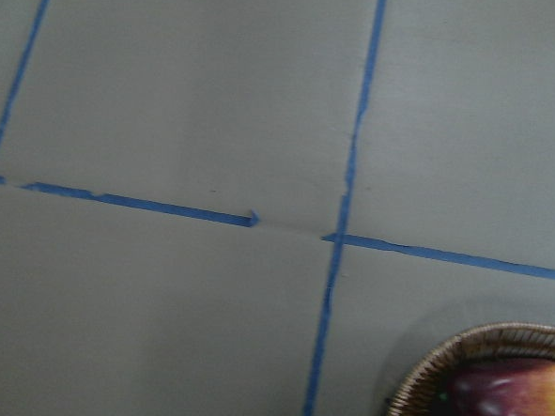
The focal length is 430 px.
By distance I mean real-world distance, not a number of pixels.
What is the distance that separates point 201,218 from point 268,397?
19.0cm

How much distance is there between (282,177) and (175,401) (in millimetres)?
246

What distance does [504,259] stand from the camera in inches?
17.21

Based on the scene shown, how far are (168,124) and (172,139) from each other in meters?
0.02

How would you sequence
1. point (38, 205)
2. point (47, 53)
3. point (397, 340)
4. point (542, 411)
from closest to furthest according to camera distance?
1. point (542, 411)
2. point (397, 340)
3. point (38, 205)
4. point (47, 53)

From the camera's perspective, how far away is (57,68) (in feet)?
1.62

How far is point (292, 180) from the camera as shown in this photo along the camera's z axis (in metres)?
0.46

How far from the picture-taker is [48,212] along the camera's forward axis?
1.511 feet

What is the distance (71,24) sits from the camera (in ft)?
1.65

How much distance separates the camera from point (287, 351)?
0.43 m

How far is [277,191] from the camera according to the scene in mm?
458

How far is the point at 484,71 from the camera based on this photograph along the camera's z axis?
1.564 feet

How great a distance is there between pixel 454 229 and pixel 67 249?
400mm

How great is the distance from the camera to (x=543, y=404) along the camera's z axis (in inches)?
13.76

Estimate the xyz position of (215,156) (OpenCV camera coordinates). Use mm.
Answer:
(-66, -55, 467)

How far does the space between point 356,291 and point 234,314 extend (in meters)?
0.12

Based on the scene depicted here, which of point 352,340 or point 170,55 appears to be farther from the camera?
point 170,55

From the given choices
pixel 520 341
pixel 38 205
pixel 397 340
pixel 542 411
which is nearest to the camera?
pixel 542 411

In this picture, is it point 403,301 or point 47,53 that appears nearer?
point 403,301

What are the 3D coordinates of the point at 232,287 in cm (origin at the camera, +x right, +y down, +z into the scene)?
(-4.6, 8.1, 44.0)

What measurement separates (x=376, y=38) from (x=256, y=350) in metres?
0.36

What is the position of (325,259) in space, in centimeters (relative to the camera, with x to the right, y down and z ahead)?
(4.9, 5.3, 44.2)

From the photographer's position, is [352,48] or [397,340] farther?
[352,48]
